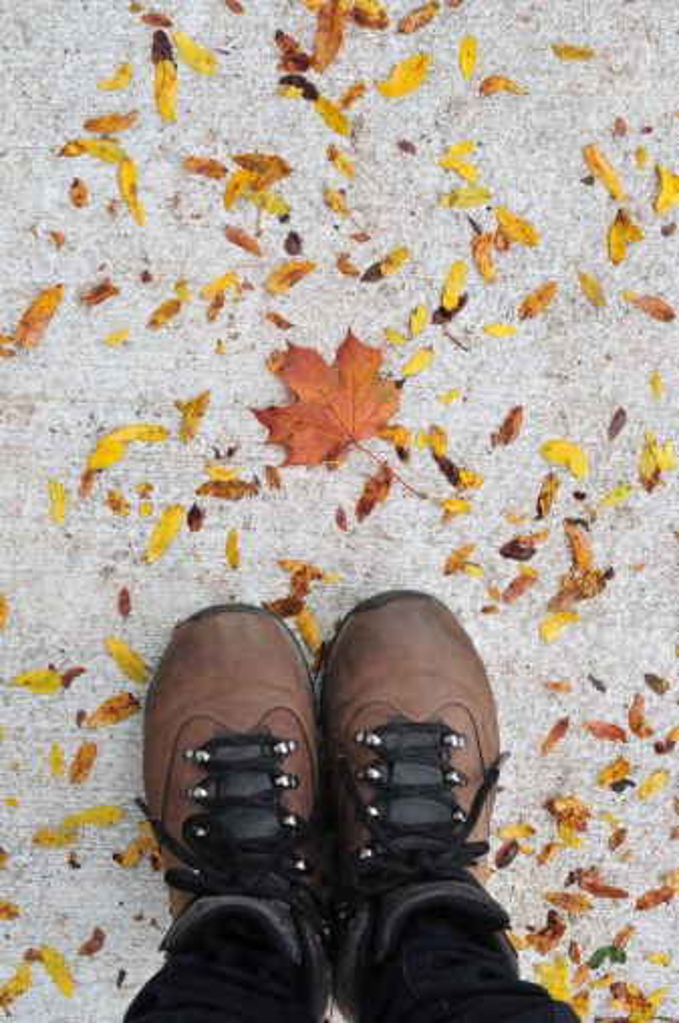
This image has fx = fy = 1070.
How far is the yellow leaf at (131, 190) from where the picture was taken?
A) 416 mm B) 1281 mm C) 237 mm D) 730 mm
D) 730 mm
Checking: how far is the red maple leaf at (331, 403) from my camera right now?
A) 1238 mm B) 732 mm
B) 732 mm
Less than 290 mm between the lens and the boot tongue at (418, 778)?
A) No B) Yes
A) No
what is distance of the dried leaf at (39, 317) to the camera
A) 128 mm B) 229 mm C) 727 mm D) 408 mm
C) 727 mm
how far away is pixel (55, 435) from the camera in this shot
A) 2882 mm B) 1153 mm C) 1823 mm D) 729 mm
D) 729 mm
Work out how far pixel (500, 452) is from the camera's viewpoint.
A) 752 mm B) 1548 mm
A) 752 mm
